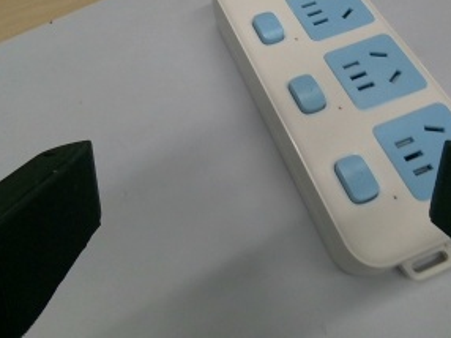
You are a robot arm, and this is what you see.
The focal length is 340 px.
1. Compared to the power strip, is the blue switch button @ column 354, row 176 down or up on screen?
down
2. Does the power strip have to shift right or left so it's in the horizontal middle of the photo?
left
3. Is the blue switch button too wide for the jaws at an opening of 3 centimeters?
no
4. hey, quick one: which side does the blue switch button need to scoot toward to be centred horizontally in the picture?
left
